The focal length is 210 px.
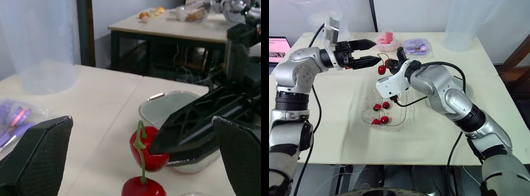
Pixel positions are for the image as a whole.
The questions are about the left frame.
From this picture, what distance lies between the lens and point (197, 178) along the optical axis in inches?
12.75

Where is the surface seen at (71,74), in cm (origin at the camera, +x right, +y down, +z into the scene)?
(-18.2, -7.1, 62.9)

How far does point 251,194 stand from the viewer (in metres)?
0.071

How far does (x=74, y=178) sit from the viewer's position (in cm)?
32.1

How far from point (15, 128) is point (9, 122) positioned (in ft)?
0.056

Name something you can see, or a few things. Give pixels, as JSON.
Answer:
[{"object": "colander", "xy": [165, 108]}]

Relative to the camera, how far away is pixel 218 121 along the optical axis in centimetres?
9.7

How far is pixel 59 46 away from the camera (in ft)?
1.852

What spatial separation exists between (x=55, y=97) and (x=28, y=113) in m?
0.128

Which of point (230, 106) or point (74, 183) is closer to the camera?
point (230, 106)

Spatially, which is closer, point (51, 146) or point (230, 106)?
point (51, 146)

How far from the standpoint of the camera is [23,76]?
55.0 cm

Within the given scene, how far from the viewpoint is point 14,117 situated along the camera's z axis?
41.1 centimetres

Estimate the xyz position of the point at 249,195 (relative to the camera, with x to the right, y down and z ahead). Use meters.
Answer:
(0.042, 0.035, 0.072)

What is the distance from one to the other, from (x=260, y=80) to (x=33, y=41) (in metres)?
0.518

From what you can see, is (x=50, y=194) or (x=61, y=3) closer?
(x=50, y=194)

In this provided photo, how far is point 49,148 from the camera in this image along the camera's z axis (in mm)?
70

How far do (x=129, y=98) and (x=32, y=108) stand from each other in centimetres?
24.8
